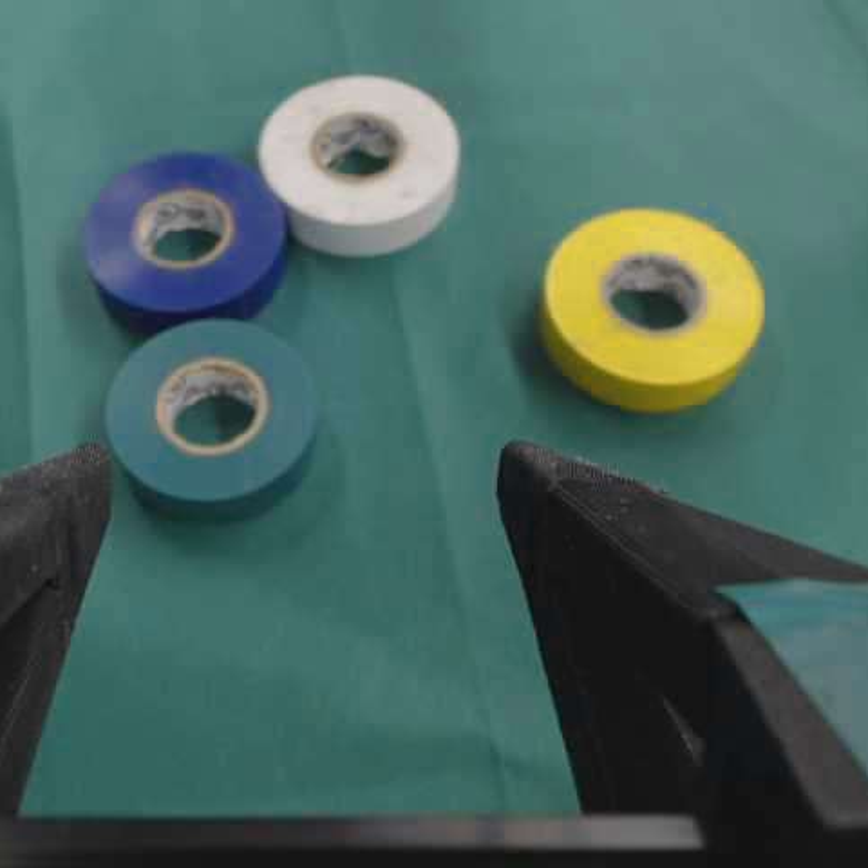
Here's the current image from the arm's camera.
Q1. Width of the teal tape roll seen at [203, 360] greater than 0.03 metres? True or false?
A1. true

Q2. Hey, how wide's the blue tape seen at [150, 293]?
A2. 0.073 metres

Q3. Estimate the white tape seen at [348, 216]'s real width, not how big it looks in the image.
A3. 0.073 metres

